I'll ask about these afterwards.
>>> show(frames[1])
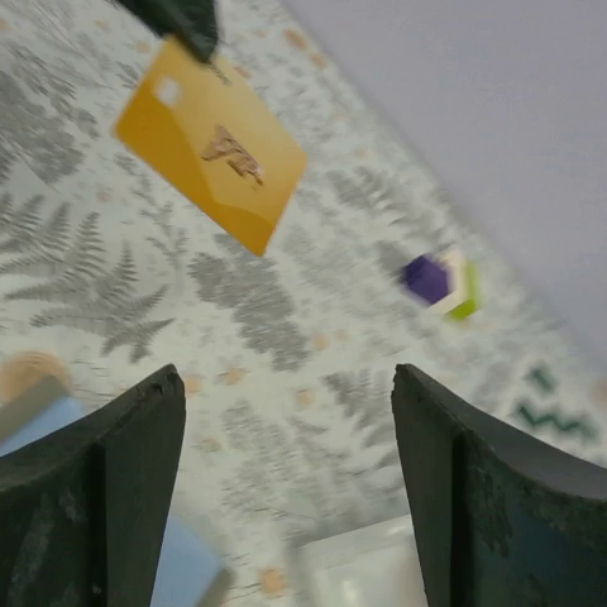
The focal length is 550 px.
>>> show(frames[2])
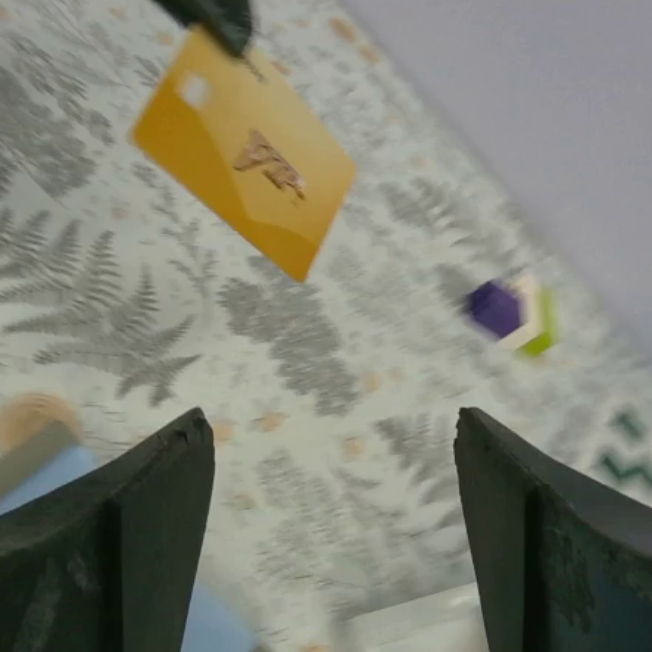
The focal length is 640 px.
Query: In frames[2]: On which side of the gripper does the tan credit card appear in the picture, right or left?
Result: left
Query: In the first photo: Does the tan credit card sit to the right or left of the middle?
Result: left
